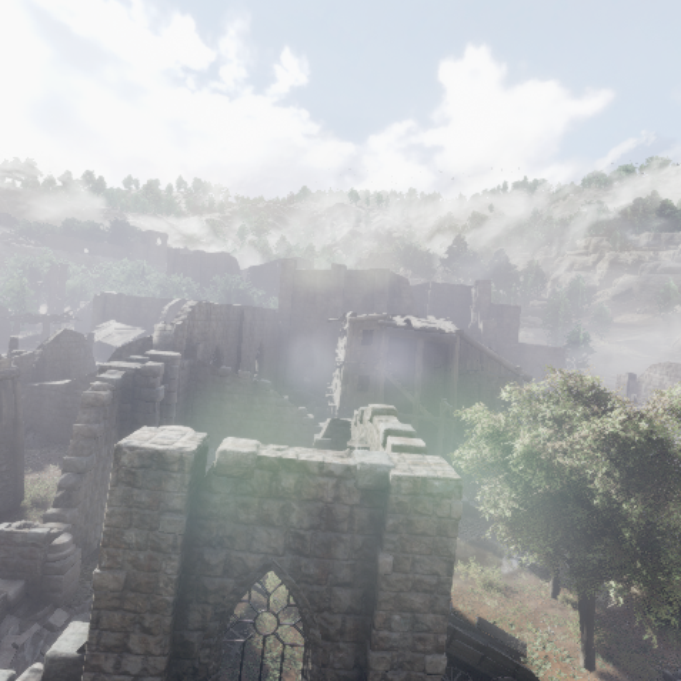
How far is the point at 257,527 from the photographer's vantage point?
8316 millimetres

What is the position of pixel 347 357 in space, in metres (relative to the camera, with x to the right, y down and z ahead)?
(0.46, 0.99, 28.14)

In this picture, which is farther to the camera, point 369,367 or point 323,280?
point 323,280

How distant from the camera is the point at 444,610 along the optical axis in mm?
8289

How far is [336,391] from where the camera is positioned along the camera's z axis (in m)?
31.7

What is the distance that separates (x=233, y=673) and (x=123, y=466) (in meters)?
7.47

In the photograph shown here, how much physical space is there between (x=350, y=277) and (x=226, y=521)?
120 ft

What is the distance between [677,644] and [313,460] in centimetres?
1610

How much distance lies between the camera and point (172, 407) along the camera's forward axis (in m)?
22.4

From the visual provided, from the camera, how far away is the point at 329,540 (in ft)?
27.6

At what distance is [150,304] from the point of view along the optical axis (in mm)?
47179

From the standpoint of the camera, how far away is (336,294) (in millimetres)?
43307

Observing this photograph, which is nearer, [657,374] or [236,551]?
[236,551]

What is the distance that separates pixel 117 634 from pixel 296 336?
121 ft

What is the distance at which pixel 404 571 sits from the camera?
8.21 meters

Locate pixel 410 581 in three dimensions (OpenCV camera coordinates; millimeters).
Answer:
(1223, 4157, 8223)

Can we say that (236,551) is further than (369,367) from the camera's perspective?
No

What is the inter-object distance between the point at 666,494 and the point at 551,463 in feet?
11.5

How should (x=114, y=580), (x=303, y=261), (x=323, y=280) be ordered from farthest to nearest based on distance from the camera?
(x=303, y=261), (x=323, y=280), (x=114, y=580)

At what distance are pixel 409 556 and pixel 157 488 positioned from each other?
4.43 metres

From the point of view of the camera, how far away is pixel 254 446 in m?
8.58

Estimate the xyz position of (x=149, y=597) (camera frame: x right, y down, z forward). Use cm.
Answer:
(-315, 421, 792)

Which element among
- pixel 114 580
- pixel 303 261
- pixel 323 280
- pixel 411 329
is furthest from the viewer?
pixel 303 261
